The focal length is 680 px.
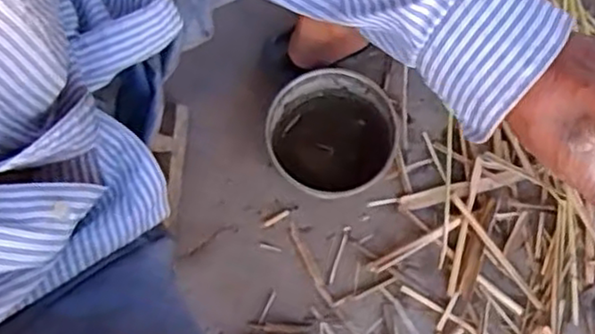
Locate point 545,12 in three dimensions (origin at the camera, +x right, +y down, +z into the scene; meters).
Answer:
(0.129, -0.080, 0.345)

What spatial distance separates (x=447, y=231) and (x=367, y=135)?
0.527 feet

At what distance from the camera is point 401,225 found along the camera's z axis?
87.7 centimetres

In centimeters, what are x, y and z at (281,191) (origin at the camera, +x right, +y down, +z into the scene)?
(-2.1, 3.2, 89.5)

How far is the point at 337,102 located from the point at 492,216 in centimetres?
25.1

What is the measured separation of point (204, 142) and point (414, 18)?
599 millimetres

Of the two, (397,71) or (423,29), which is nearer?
(423,29)

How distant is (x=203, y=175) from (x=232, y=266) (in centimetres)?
12.6

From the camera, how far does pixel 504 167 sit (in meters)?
0.871

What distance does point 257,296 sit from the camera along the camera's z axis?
86.6 cm

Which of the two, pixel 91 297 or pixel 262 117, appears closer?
pixel 91 297

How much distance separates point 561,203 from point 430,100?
0.702ft

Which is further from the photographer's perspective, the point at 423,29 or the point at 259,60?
the point at 259,60

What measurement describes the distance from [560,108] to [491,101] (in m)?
0.036

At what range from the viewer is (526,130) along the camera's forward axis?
347 millimetres

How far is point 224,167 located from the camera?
0.907 meters

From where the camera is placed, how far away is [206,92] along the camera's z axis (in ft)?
3.039

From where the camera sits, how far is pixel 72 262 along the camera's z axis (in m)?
0.465

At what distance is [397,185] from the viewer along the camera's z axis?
2.936 feet

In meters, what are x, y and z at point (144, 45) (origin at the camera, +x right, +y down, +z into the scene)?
(-0.110, -0.088, 0.496)

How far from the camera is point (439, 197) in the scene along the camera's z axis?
880mm

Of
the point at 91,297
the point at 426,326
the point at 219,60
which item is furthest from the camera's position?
the point at 219,60

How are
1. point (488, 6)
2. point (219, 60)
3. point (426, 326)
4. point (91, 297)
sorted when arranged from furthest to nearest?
point (219, 60), point (426, 326), point (91, 297), point (488, 6)
